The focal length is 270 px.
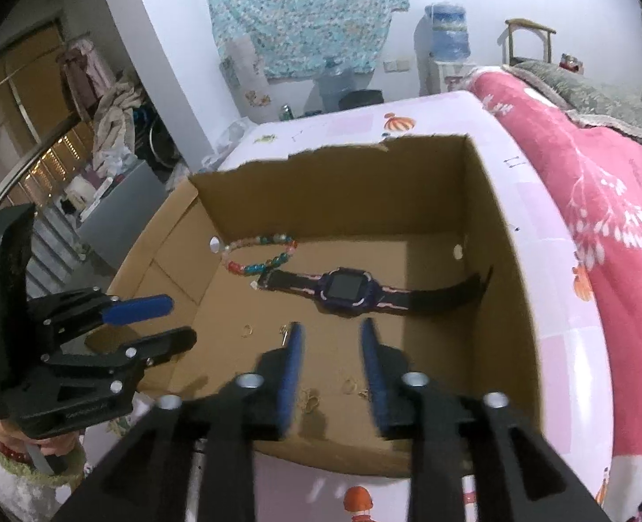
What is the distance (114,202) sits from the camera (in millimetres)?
1100

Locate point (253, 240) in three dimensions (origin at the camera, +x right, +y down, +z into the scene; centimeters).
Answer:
(-8.5, -2.5, 33.2)

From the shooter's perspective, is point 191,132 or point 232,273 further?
point 191,132

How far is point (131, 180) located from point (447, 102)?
1443mm

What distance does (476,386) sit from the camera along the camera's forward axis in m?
0.15

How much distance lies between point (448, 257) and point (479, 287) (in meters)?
0.08

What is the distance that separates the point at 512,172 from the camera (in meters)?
0.27

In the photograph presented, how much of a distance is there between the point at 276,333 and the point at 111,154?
1.77 m

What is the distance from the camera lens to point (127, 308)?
16.0 cm

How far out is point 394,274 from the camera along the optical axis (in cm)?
25.1

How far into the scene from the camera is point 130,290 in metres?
0.21

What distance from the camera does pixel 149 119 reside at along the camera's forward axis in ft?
4.86

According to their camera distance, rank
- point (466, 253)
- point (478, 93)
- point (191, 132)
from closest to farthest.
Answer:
point (466, 253)
point (478, 93)
point (191, 132)

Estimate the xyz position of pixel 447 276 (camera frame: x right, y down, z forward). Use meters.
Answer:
(0.117, 0.014, 0.233)

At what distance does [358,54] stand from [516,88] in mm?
1446

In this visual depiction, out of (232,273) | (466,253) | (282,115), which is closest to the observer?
(466,253)

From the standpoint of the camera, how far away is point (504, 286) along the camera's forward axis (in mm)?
117

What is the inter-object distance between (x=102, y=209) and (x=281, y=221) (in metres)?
1.34

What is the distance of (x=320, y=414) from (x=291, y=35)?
200.9 cm

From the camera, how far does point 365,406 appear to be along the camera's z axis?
0.601 feet

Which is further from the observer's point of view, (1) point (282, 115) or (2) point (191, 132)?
(1) point (282, 115)

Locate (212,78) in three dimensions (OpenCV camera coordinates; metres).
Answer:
(-0.748, -1.236, 1.432)

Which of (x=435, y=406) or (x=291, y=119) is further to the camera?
(x=291, y=119)
